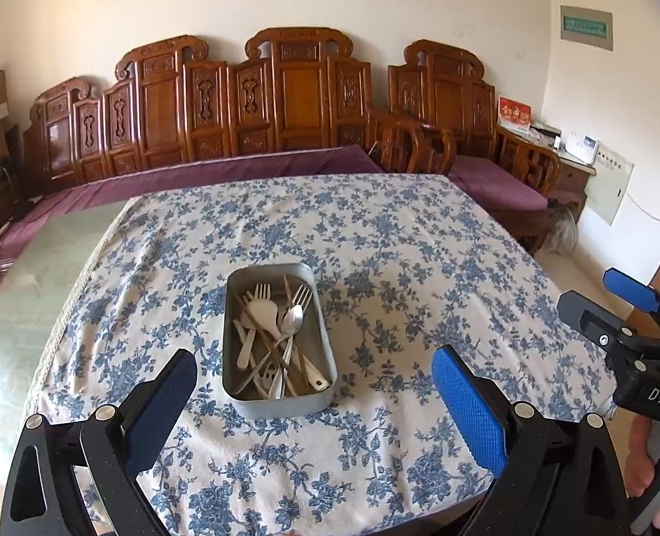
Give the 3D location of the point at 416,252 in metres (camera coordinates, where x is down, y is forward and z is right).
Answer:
(-0.029, 0.554, 0.169)

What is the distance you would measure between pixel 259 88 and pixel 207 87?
263 mm

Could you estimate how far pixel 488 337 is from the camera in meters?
0.397

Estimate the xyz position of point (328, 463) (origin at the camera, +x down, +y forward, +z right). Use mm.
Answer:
(208, 261, 1)

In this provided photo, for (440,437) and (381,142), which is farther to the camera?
(381,142)

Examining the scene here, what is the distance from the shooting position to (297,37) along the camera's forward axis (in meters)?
1.083

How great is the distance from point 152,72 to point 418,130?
4.219 feet

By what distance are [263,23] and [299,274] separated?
1.375 metres

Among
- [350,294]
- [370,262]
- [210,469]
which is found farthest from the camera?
[370,262]

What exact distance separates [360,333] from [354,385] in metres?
0.084

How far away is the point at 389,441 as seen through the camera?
27.9 cm

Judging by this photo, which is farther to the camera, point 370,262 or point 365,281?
point 370,262

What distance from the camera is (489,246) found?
0.587 meters

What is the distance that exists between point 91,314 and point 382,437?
1.606ft

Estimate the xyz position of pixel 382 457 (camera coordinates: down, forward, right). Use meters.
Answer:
(0.204, 0.266, 0.059)

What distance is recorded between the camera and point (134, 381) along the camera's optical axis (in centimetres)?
30.8

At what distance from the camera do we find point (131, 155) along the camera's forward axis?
118.0 centimetres

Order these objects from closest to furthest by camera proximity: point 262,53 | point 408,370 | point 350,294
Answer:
point 408,370, point 350,294, point 262,53

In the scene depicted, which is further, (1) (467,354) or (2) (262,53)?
(2) (262,53)

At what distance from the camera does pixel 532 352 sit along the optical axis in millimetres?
370

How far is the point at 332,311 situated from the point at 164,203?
1.849ft

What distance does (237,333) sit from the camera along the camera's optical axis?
1.231ft

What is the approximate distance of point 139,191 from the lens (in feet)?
3.326
